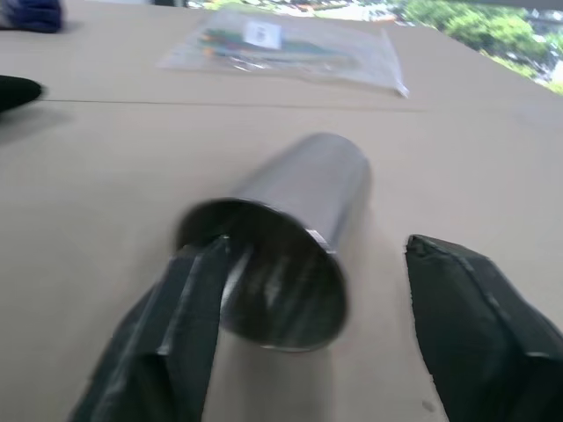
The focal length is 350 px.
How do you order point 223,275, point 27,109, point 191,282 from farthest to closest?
1. point 27,109
2. point 223,275
3. point 191,282

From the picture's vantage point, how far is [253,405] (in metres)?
0.099

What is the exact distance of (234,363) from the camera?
0.350 feet

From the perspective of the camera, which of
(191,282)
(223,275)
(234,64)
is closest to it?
(191,282)

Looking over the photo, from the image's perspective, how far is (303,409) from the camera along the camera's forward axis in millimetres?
99

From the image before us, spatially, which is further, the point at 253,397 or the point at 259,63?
the point at 259,63

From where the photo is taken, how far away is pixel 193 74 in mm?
326

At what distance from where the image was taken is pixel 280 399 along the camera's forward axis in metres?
0.101

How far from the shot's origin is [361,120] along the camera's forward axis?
10.83 inches

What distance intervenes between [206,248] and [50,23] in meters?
0.440

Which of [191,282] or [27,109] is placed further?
[27,109]

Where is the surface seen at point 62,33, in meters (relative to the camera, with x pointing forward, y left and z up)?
(0.397, 0.249, 0.205)

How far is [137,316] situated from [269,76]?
31.1 centimetres

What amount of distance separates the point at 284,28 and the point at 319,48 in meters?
0.050

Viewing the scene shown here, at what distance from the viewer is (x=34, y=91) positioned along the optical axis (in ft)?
0.733

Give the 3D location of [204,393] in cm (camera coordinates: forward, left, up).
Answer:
(7.3, 1.5, -3.8)

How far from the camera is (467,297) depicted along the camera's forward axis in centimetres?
6.7

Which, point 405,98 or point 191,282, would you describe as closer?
point 191,282

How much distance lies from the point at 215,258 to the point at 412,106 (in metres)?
0.280

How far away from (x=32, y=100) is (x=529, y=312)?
280 millimetres

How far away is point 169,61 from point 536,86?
398mm

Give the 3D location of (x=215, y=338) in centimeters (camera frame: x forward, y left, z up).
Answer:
(8.3, 1.5, -3.1)

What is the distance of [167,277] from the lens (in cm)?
7.0
